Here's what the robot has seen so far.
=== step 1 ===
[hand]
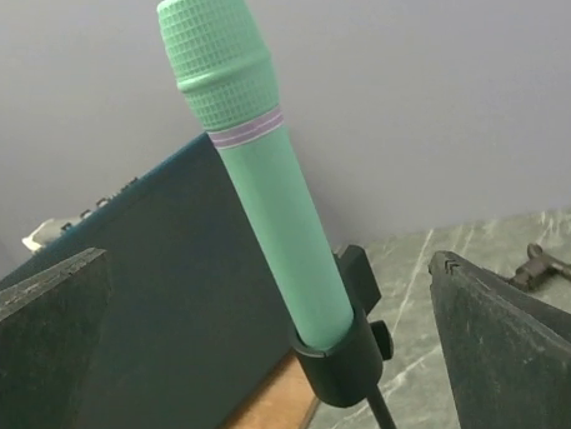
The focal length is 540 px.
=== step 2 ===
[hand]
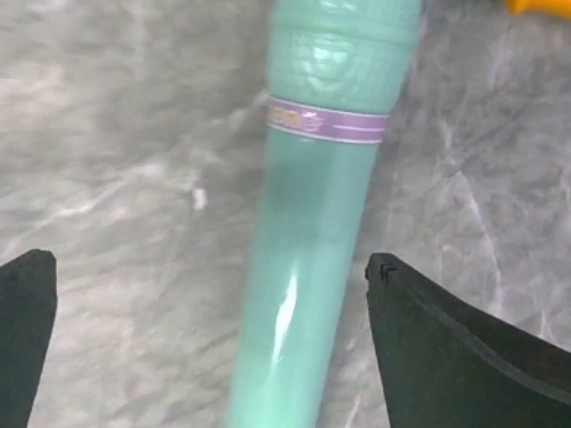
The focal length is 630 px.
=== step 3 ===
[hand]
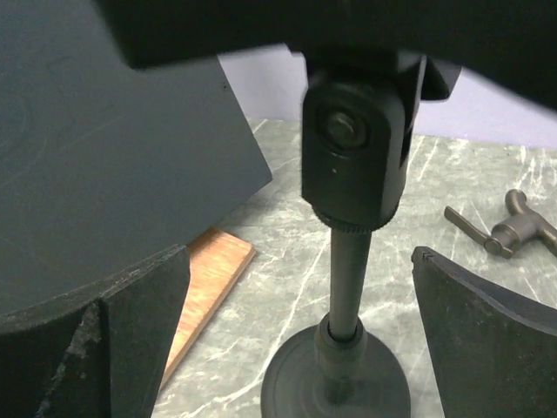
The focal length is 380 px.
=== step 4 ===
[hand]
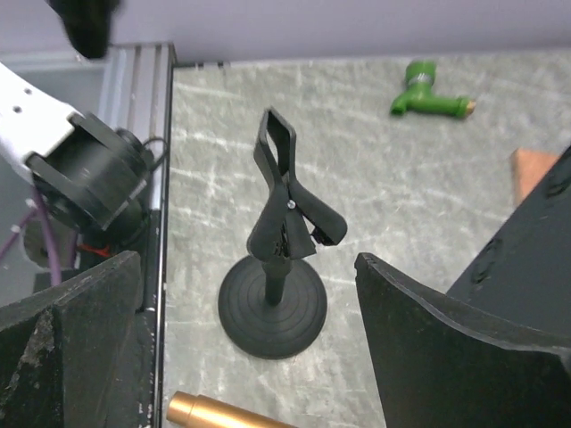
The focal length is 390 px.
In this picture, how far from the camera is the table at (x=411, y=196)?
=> 46.9 cm.
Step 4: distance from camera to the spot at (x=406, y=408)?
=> 9.9 cm.
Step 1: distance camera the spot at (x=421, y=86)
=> 71.6 cm.
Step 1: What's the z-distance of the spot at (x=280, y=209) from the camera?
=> 25.8 cm.
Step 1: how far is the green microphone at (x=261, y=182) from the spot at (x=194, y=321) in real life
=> 44.6 cm.
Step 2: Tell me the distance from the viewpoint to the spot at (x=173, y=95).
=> 21.7 cm.
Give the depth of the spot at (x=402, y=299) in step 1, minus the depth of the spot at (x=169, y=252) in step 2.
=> 52.1 cm.
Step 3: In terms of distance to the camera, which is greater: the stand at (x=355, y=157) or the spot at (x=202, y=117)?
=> The spot at (x=202, y=117).
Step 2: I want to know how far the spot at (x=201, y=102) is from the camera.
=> 21.8 cm.
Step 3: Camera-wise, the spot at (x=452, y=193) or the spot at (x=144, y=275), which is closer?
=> The spot at (x=144, y=275).
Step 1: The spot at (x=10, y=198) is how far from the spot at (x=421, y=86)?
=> 77.0 cm.
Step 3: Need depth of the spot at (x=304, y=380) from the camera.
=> 27.6 cm.
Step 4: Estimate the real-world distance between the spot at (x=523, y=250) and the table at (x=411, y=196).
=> 23.0 cm.
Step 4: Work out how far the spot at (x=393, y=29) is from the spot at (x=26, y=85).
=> 49.9 cm.
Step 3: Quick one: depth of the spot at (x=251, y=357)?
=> 30.6 cm.
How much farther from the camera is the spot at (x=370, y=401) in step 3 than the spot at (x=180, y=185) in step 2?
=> 3.7 cm.
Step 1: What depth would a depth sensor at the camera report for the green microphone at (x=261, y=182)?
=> 25.3 cm.
